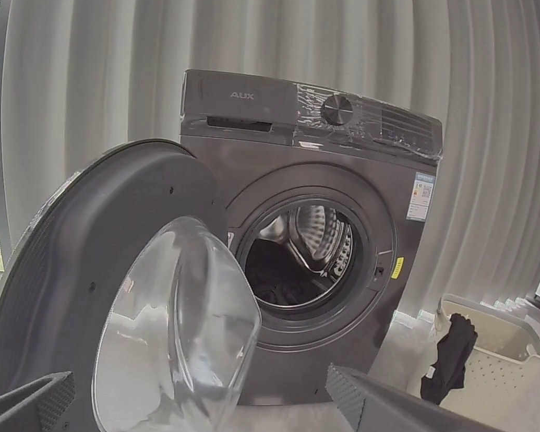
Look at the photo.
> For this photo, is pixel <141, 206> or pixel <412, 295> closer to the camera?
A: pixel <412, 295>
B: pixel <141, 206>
B
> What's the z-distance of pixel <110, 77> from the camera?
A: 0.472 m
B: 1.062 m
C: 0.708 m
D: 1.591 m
C
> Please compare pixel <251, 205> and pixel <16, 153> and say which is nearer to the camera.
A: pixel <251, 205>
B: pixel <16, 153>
A
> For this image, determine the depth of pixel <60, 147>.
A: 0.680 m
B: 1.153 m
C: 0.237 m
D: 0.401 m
A
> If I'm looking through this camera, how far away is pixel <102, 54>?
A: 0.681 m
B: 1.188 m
A
